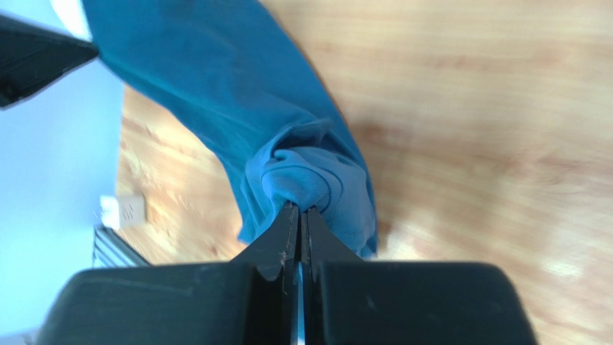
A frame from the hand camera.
- Find the depth of pixel (449, 50).
- 28.7 cm
- Tell me how far it is between pixel (380, 131) and pixel (449, 50).
- 9.8 cm
- In this image, which is closer: pixel (78, 188) or pixel (573, 191)?
- Pixel (573, 191)
- In the actual world, pixel (78, 188) is how far from pixel (539, 318)?
- 84.2 cm
- Who's farther from the camera here, pixel (574, 111) or pixel (380, 131)?
- Pixel (380, 131)
- Next, the distance between pixel (574, 111) and pixel (573, 191).
- 6.3 cm
